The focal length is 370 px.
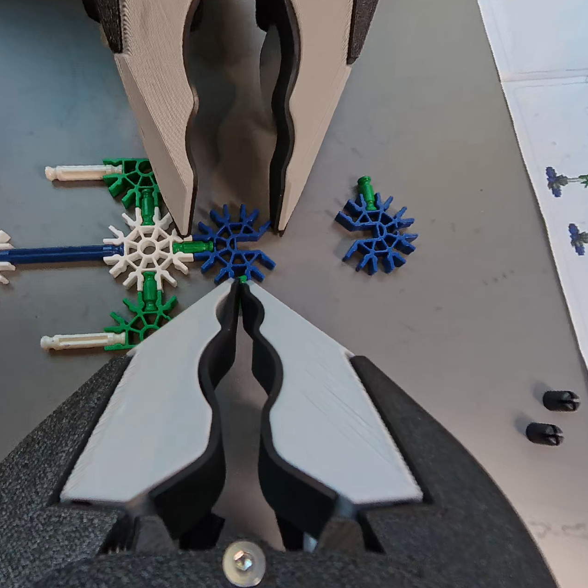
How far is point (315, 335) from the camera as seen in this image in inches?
4.15

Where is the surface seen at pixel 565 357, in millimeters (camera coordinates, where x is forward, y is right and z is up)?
(187, 121, -31)

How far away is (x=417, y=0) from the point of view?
22.8cm

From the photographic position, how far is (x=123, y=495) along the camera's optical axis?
0.058 meters

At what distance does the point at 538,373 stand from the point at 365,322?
8.1 cm

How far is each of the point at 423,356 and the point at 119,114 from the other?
0.179m

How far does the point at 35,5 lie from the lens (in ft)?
0.594

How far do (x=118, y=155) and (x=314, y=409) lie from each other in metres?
0.152

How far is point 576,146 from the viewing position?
8.70 inches

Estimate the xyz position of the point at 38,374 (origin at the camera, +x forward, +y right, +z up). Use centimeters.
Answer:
(13.7, -10.4, -3.3)

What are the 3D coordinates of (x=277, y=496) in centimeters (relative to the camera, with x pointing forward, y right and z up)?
(7.1, -0.4, -4.0)

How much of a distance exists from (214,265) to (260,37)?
0.125 metres

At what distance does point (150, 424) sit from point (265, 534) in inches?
3.82

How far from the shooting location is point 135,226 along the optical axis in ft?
0.515

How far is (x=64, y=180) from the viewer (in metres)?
0.159

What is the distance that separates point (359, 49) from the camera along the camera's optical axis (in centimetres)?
14.2

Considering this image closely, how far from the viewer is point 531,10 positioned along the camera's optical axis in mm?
241
